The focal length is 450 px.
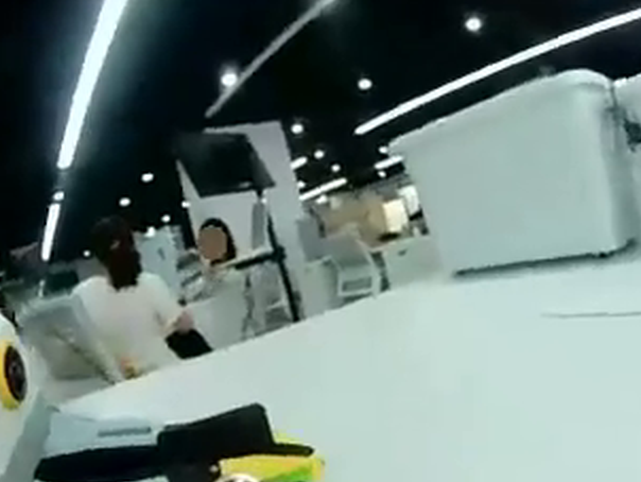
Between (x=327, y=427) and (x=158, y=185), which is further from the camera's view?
(x=158, y=185)

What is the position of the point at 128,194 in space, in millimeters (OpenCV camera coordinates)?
(-2358, -641, 5214)

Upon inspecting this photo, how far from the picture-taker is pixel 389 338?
470 mm

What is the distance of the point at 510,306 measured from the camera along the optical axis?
0.463 meters

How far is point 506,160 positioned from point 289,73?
14.050 feet

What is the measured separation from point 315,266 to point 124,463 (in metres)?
3.503

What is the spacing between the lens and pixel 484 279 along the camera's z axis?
27.82 inches

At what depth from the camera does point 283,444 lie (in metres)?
0.187

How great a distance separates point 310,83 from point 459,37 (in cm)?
176.5

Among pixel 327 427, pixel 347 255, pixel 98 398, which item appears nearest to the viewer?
pixel 327 427

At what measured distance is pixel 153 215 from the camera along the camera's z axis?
5253 mm

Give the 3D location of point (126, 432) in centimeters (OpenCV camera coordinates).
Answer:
(-8.9, 8.6, 17.8)

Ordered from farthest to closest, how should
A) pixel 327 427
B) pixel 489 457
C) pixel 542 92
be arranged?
pixel 542 92, pixel 327 427, pixel 489 457

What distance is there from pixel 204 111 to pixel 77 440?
4.979 m

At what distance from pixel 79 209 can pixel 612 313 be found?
18.774 feet

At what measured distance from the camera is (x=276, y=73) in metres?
4.535

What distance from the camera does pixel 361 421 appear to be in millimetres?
262

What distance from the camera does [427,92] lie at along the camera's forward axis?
502.0 centimetres

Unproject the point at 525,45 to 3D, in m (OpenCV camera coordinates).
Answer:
(2.405, -2.349, 4.512)

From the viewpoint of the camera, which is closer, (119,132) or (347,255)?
(347,255)

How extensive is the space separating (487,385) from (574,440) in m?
0.099

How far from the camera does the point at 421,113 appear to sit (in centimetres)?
508.5

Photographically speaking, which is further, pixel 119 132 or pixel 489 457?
pixel 119 132
